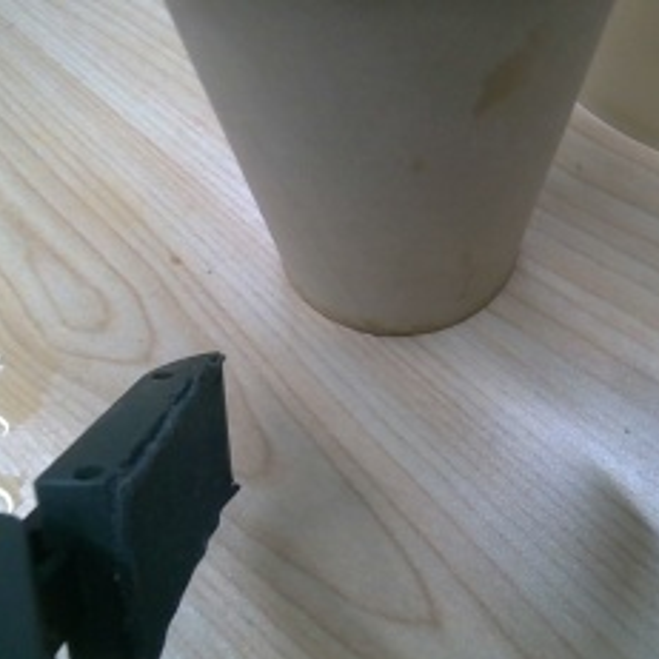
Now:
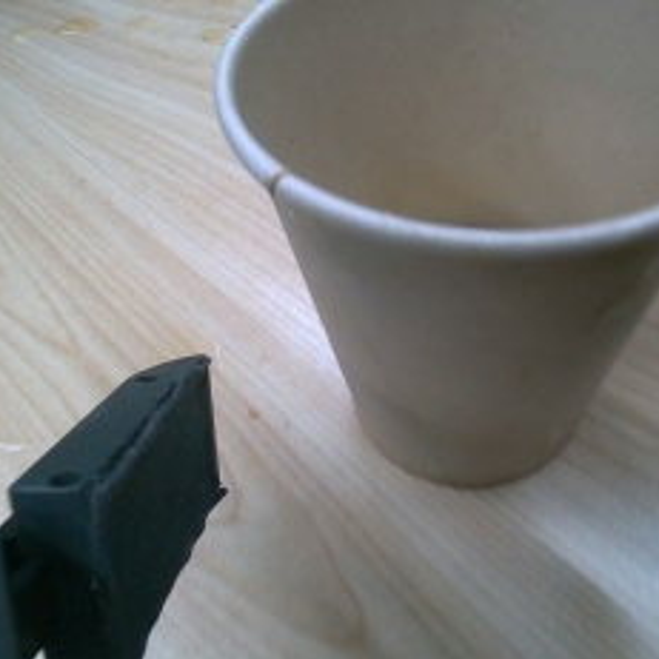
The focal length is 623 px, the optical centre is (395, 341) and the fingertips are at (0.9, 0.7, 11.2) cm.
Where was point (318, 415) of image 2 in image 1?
[242, 262]
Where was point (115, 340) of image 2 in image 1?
[37, 186]
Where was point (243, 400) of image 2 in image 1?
[166, 246]
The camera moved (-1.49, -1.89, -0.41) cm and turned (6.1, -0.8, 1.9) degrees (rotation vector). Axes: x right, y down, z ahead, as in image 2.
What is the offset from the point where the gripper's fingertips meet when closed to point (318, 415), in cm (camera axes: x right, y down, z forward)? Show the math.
Match in image 1: (242, 262)
Lens distortion: small
With the camera's turn undone = (242, 262) rotated by (-6.1, 0.8, -1.9) degrees = (251, 334)
Shift in y = 334 - 415 = -81 px
Pixels from centre = 334 - 341 = -7 px
Depth = (focal length * move down - pixels from centre * move ahead) / shift = (623 * (-1.89) - (-7) * (-0.41)) / (-81) = (-1177.47 - 2.87) / (-81) = -1180.34 / (-81) = 14.6 cm
Right of the camera = (x - centre x) * depth / focal length = (318 - 395) * 14.6 / 623 = -1.8 cm
Down from the camera = (y - centre y) * depth / focal length = (415 - 341) * 14.6 / 623 = 1.7 cm
From the fingertips = (right, down, depth) - fingertips = (-1.8, 1.7, 14.6) - (0.9, 0.7, 11.2) = (-2.7, 1.0, 3.4) cm
Would the fingertips close on that exact spot? no
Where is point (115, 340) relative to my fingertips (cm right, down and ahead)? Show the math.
Match in image 1: (37, 186)
Lens distortion: small
With the camera's turn undone = (37, 186) rotated by (-6.1, 0.8, -1.9) degrees = (52, 267)
Shift in y = 267 - 340 = -73 px
Pixels from centre = 267 - 341 = -74 px
Depth = (focal length * move down - pixels from centre * move ahead) / shift = (623 * (-1.89) - (-74) * (-0.41)) / (-73) = (-1177.47 - 30.34) / (-73) = -1207.81 / (-73) = 16.5 cm
Right of the camera = (x - centre x) * depth / focal length = (115 - 395) * 16.5 / 623 = -7.4 cm
Down from the camera = (y - centre y) * depth / focal length = (340 - 341) * 16.5 / 623 = 0.0 cm
From the fingertips = (right, down, depth) - fingertips = (-7.4, 0.0, 16.5) - (0.9, 0.7, 11.2) = (-8.3, -0.7, 5.3) cm
Would the fingertips close on that exact spot? no
